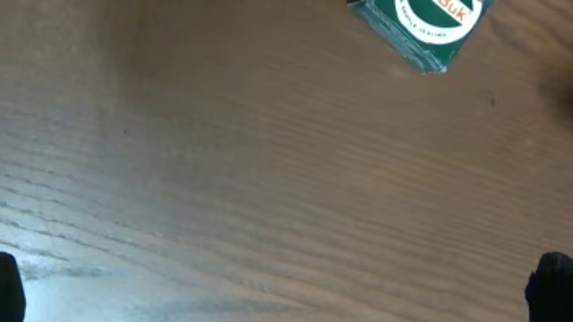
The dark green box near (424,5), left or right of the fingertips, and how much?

It's 3.3 inches to the right.

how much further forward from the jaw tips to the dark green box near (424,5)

Estimated 8.1 inches.

